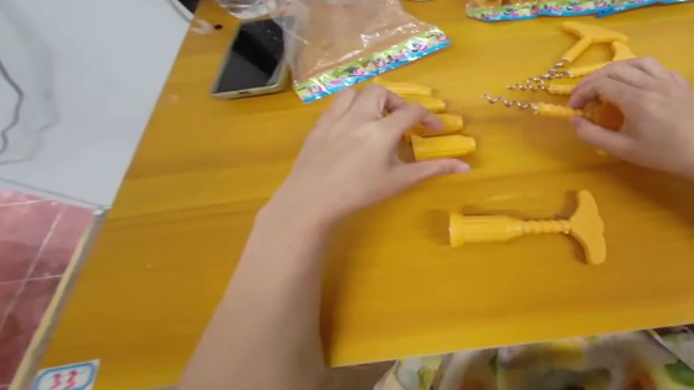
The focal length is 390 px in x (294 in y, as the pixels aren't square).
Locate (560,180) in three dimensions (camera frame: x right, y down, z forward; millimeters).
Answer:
(174, -15, 291)

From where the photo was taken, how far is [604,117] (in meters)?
0.248

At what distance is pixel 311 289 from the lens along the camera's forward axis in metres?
0.278

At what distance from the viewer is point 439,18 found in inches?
17.69

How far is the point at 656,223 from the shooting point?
0.242 metres

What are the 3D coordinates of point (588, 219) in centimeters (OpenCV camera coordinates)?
(17.7, 2.6, 25.6)

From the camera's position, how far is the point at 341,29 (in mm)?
416

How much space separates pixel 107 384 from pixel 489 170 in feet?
1.231

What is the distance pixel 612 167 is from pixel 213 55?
0.477 metres

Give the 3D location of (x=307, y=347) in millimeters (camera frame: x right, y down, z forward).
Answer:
(-20, 129, 288)

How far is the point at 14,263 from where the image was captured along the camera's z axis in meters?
2.017

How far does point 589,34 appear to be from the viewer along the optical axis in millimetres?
342

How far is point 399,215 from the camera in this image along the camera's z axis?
0.336m

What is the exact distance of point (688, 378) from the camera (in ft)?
0.992
